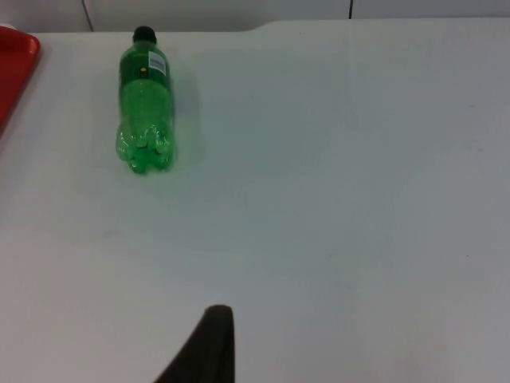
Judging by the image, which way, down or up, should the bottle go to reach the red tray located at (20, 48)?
Up
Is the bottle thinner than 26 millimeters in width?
No
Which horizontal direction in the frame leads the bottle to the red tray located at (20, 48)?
Left
